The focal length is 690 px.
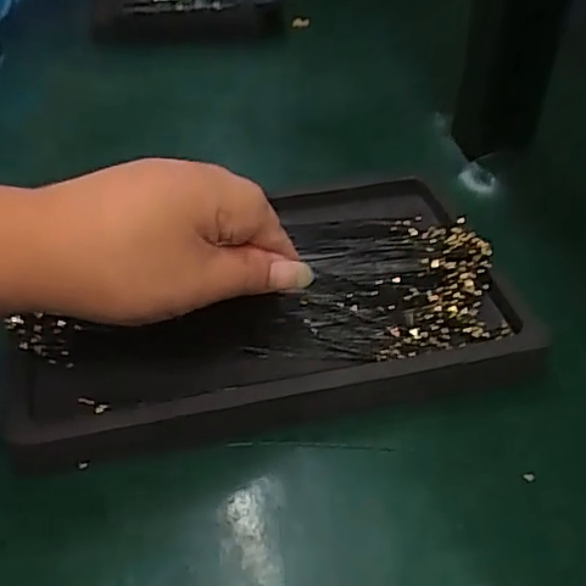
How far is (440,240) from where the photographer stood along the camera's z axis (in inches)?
14.14

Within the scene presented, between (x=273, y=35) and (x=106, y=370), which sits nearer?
(x=106, y=370)

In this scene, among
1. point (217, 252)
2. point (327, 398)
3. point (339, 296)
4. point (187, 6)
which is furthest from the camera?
point (187, 6)

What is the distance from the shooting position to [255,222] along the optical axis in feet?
0.896

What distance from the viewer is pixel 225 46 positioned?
1.966 ft

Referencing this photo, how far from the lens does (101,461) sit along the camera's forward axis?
29.2cm

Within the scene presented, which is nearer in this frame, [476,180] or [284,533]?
[284,533]

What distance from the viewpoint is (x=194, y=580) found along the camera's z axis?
0.256 metres

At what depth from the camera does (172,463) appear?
292 millimetres

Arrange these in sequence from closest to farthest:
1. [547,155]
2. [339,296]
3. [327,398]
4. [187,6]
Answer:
[327,398], [339,296], [547,155], [187,6]

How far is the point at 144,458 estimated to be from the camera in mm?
293

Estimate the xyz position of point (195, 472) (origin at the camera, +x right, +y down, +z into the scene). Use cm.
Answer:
(-4.1, 7.6, 28.9)

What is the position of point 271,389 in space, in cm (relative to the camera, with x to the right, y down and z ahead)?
(-1.0, 4.2, 30.0)

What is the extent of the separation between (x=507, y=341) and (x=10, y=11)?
509 mm

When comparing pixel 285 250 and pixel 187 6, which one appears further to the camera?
pixel 187 6

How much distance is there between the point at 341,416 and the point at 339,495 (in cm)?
3.6

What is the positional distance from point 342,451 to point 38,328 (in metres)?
0.152

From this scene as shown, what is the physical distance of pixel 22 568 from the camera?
0.259 m

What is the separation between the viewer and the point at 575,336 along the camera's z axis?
1.010 ft

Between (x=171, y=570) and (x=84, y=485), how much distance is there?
56mm

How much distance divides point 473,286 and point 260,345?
109mm

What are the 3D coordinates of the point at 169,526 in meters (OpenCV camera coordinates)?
(-0.050, 0.095, 0.273)

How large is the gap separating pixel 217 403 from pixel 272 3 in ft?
1.288
